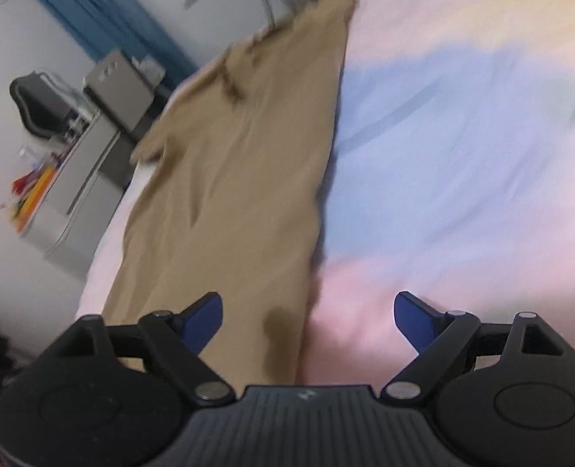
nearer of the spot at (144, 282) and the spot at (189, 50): the spot at (144, 282)
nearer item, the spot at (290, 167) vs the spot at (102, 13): the spot at (290, 167)
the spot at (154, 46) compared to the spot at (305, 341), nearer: the spot at (305, 341)
